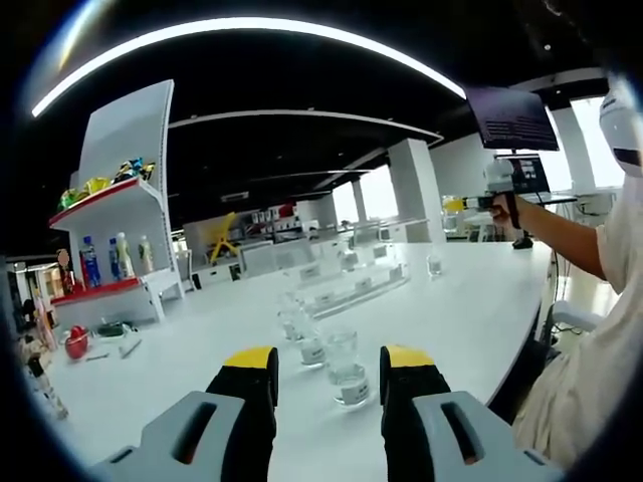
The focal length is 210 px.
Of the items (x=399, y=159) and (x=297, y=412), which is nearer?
(x=297, y=412)

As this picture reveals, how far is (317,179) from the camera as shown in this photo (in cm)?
564.6

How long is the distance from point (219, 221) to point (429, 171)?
551.6 cm

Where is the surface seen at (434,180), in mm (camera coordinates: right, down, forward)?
(2499, -1510, 4387)

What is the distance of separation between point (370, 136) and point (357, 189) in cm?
185.1

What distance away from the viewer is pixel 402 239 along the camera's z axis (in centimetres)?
346.1

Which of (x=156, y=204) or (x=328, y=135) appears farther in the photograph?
(x=328, y=135)

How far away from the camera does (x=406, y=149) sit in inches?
166.07

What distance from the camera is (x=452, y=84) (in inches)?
74.09

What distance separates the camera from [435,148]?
15.860ft

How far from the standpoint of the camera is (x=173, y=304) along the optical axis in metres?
0.78

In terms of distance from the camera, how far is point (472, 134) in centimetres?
377.2

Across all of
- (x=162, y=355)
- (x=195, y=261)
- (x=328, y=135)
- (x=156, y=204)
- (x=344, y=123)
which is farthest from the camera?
(x=195, y=261)

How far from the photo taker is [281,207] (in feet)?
18.15

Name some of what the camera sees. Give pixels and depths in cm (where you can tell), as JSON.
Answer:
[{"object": "laptop", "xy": [527, 177]}, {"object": "rack", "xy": [352, 286], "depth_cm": 51.5}, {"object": "labelled bottle", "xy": [349, 374], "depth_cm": 19.2}]

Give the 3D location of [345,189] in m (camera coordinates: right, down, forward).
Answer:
(0.476, -1.546, 5.803)

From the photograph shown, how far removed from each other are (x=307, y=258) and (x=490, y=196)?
3.823 feet

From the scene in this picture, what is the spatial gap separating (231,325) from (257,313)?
0.09m
